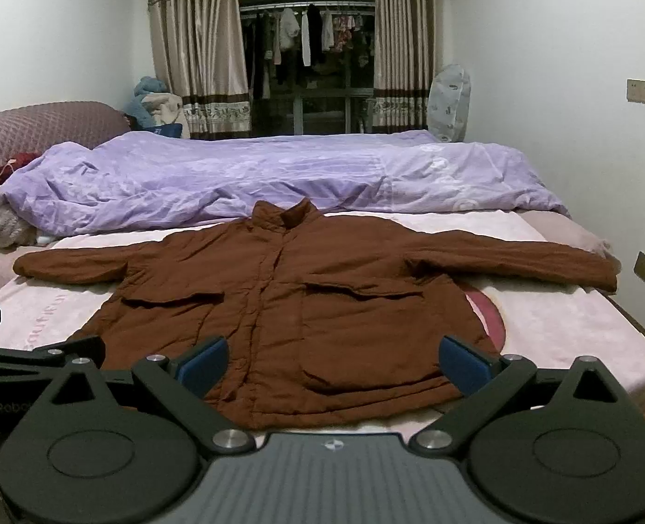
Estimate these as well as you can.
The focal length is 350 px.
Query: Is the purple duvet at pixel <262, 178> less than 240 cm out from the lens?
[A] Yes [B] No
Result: [A]
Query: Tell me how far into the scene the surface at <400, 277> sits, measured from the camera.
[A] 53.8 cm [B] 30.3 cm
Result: [A]
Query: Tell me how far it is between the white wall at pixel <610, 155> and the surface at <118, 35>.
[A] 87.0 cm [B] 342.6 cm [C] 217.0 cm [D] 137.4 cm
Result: [B]
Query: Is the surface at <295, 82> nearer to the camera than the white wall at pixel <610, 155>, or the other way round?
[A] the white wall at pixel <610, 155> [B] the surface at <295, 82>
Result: [A]
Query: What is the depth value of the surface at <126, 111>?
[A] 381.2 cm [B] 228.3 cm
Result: [B]
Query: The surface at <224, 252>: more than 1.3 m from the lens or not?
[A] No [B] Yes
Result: [A]
